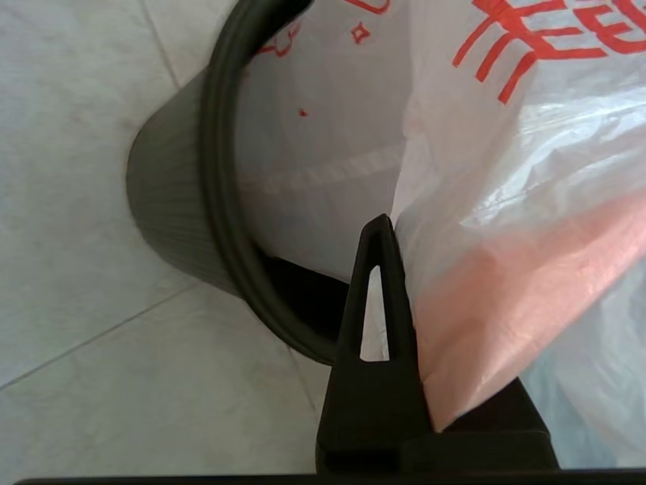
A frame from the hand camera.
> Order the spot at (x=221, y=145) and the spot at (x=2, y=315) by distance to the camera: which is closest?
the spot at (x=221, y=145)
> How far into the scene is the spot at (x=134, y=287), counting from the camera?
roughly 42.3 centimetres
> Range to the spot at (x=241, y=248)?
roughly 20.0 centimetres
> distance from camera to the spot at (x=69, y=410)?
roughly 39.9 centimetres
